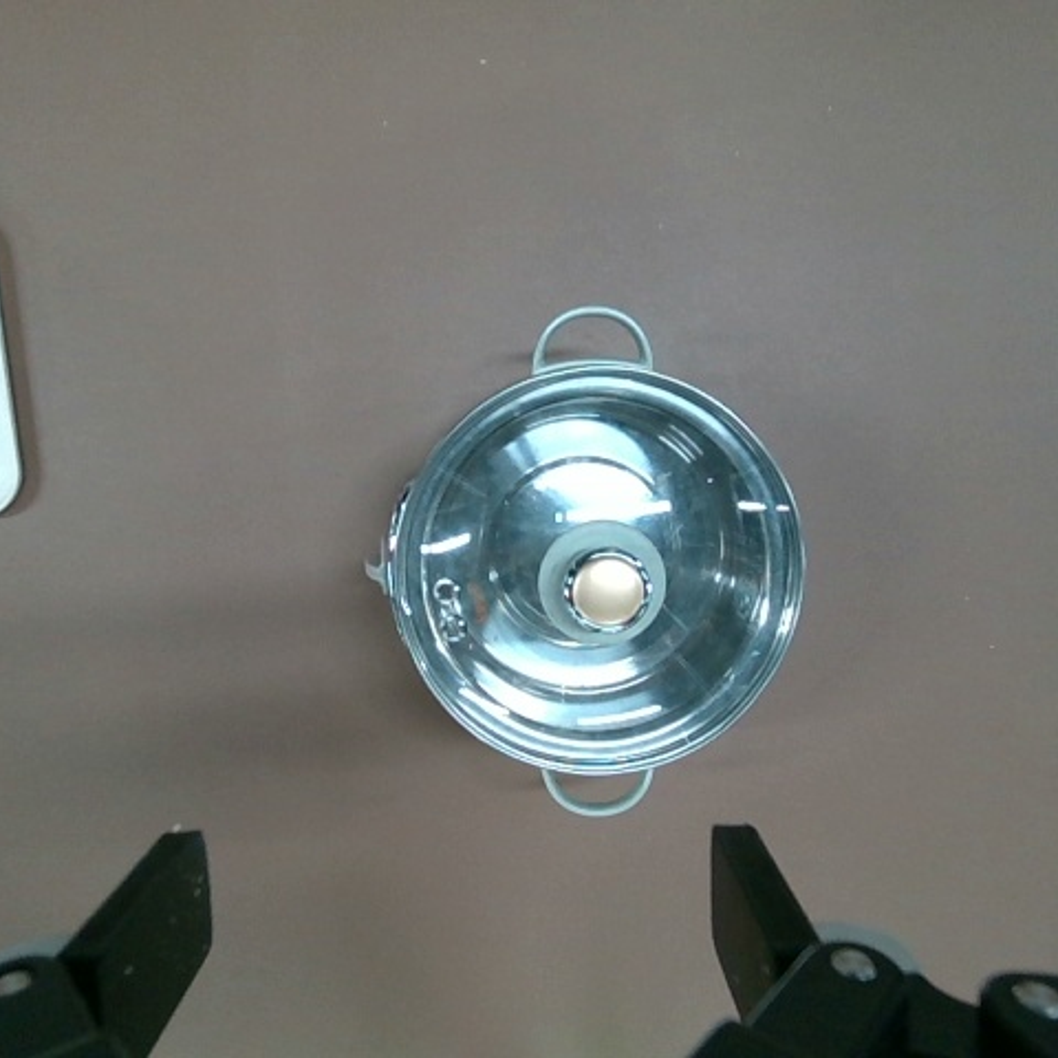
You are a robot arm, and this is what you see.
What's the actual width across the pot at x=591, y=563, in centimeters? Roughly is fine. Something like 24 cm.
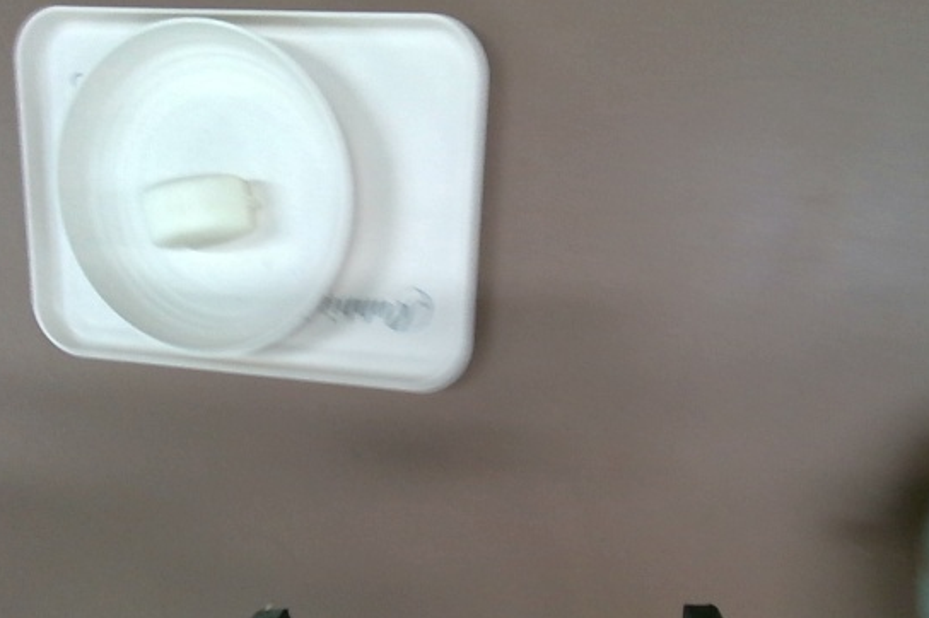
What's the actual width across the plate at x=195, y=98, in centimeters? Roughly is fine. Something like 20 cm.
